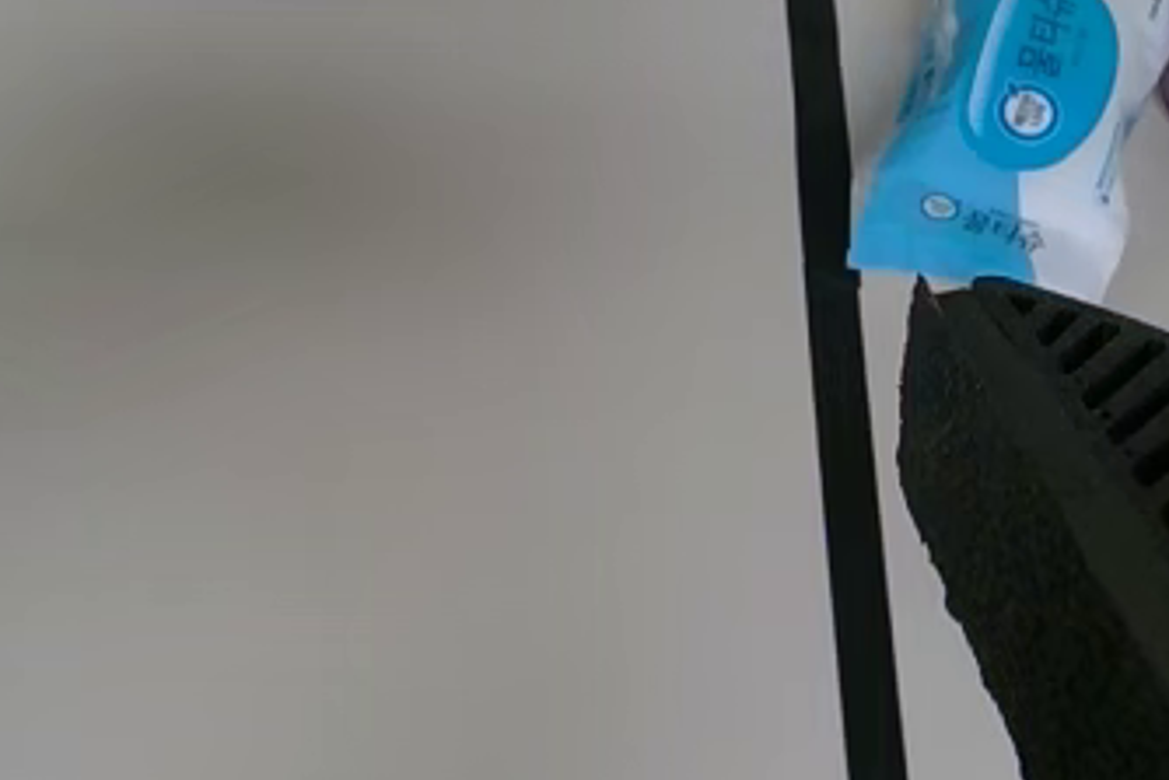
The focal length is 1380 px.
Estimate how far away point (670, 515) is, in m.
0.441
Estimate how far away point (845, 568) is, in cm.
43.4
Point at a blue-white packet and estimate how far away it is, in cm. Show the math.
Position in the image: (1044, 50)
Opposite edges: (911, 83), (1120, 143)
Size in the image = sqrt((1120 - 911)^2 + (143 - 83)^2) = 217 px
True size ≈ 7.1 cm
Distance from the camera = focal length * true size / size in the image = 1380 * 7.1 / 217 = 45.2 cm
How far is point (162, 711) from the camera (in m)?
0.412
